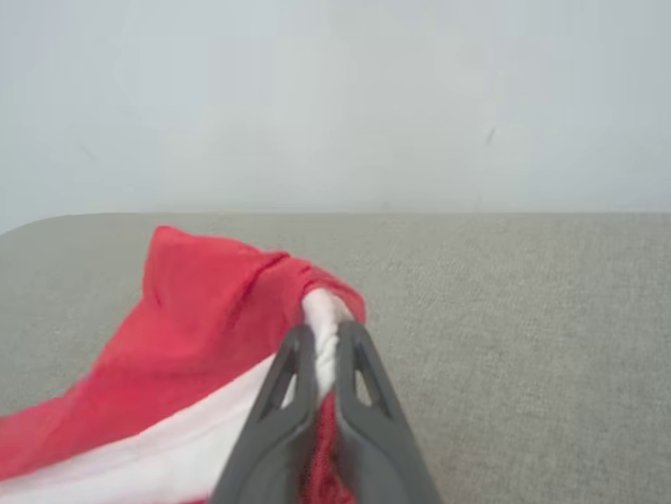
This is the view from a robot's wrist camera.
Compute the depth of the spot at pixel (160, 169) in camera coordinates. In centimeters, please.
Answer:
75.7 centimeters.
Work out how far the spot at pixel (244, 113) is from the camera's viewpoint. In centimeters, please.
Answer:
64.8 centimeters.
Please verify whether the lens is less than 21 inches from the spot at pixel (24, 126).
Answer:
No.
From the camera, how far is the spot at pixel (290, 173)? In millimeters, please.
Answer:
660 millimeters.
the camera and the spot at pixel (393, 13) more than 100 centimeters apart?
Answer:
No.
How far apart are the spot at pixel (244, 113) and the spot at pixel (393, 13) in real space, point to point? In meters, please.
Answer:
0.214 meters.
